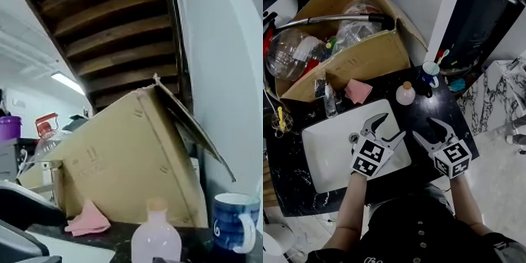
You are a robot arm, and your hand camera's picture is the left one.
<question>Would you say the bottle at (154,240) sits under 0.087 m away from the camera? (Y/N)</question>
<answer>N.</answer>
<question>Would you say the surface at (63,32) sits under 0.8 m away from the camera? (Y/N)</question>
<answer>N.</answer>
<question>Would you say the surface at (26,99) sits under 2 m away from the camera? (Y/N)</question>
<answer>N.</answer>
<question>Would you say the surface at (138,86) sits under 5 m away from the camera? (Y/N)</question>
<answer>Y.</answer>
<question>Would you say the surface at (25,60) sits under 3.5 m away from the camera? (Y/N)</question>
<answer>Y.</answer>
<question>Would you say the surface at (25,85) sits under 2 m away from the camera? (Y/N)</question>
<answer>N.</answer>
